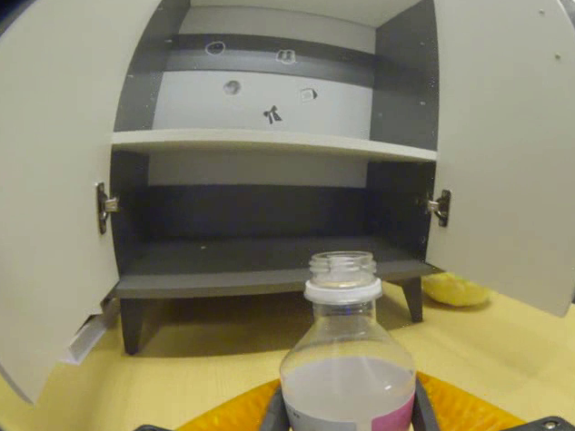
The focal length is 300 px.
I'd like to know which is nearer the camera: the wooden bench at pixel [193, 374] or the bottle at pixel [348, 396].

bottle

How far is the cabinet at pixel [266, 142] from where the picture was taken? In cm, please. Just the number.

36.0

How far from the camera would you say the point at [415, 249] is? In cm, please. Just the number.

47.8

In the actual world, the bottle at pixel [348, 396] is how far from the point at [337, 346]? In cm, please. Just the number.

2.3

Estimate depth: the point at [514, 212]. In cm, please. Just the number.

27.8

distance from camera to the point at [520, 142]? In cm, please. Just the number.

26.6

